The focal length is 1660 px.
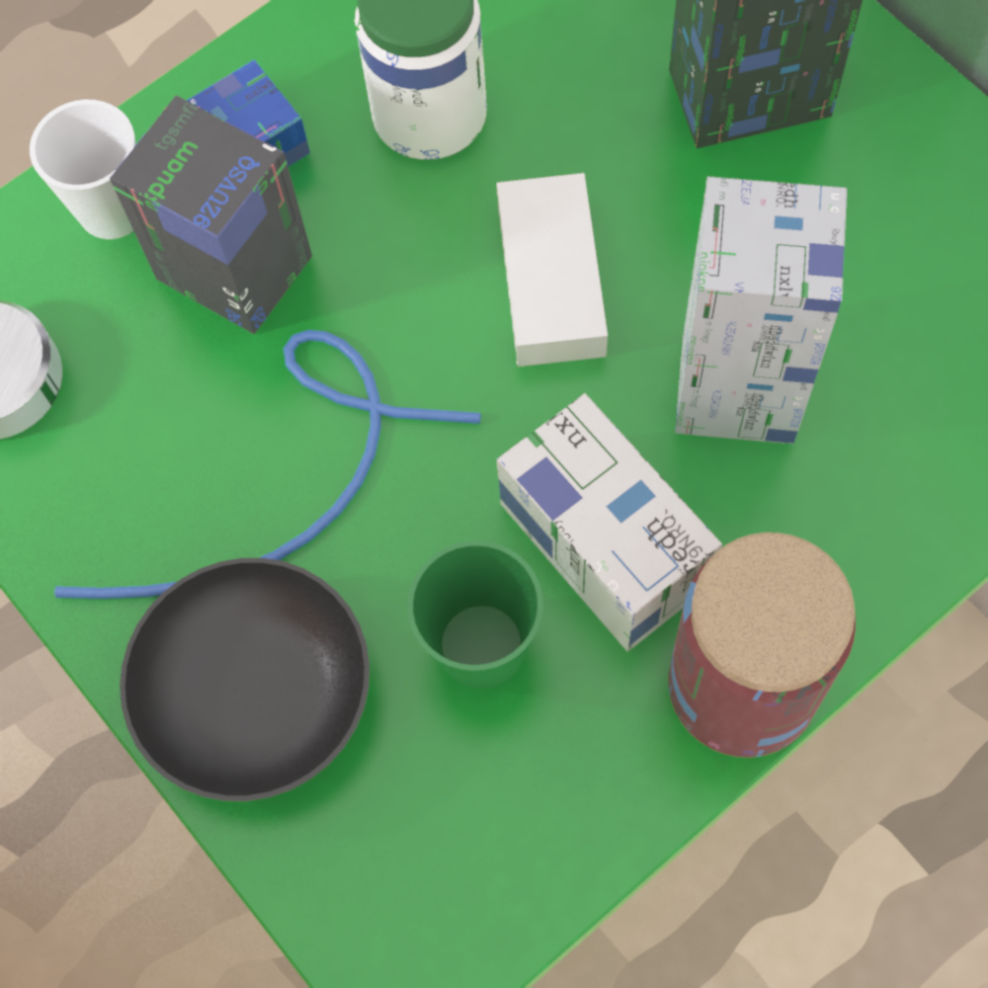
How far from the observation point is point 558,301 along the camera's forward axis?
40.72 inches

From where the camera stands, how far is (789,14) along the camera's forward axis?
991 mm

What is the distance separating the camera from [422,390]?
104.8 centimetres

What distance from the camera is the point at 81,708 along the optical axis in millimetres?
1674

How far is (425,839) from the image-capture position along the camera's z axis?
94.6 cm

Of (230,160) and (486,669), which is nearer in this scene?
(486,669)

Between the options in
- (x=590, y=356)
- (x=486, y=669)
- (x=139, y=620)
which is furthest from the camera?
(x=590, y=356)

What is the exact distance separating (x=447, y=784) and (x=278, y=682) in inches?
4.60

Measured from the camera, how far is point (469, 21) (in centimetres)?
100.8

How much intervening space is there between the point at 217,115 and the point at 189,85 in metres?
0.074

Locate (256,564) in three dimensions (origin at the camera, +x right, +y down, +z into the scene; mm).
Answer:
(-139, 41, 972)

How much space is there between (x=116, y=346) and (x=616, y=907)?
47.0cm

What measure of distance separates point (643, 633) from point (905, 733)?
0.750 meters

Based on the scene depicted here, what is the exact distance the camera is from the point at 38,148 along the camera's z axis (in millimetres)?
1038

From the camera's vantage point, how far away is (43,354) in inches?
40.51

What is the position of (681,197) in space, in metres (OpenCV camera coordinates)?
(0.123, -0.195, 1.092)
